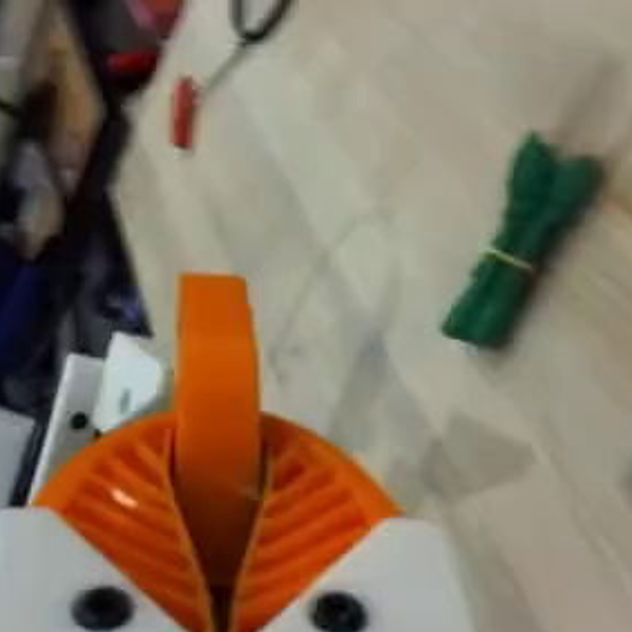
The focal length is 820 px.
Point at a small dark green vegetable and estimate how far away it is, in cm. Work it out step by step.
Location: (516, 237)
Opposite edges: (480, 346), (562, 155)
Apparent size = sqrt((562 - 480)^2 + (346 - 155)^2) = 208 px
True size: about 9.0 cm
Distance = focal length * true size / apparent size = 820 * 9.0 / 208 = 35.5 cm
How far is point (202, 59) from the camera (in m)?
0.79
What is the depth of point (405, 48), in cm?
50.4
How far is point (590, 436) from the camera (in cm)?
34.0
